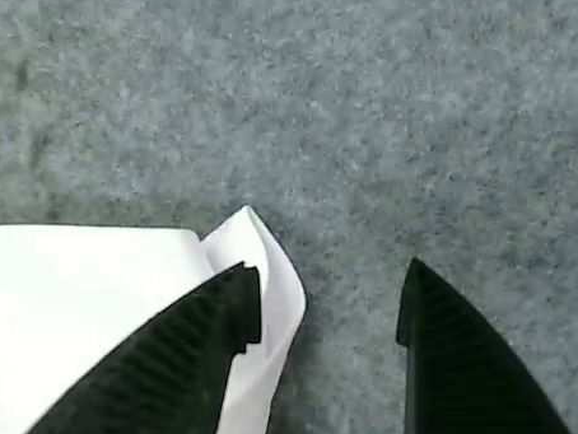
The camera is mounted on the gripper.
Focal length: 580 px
> Depth reading at point (116, 404)? Give it in inches. Leave out the unit.
3.6
> Depth reading at point (196, 196)? Give it in inches. Leave out the unit.
6.3
> Depth reading at point (203, 203)? Give it in inches. Leave out the unit.
6.3
> Depth reading at point (260, 161)? Give it in inches. Leave out the unit.
6.2
> Depth reading at point (396, 432)? Give it in inches. Leave out the unit.
6.8
> Depth reading at point (539, 343)? Give it in inches. Leave out the unit.
6.5
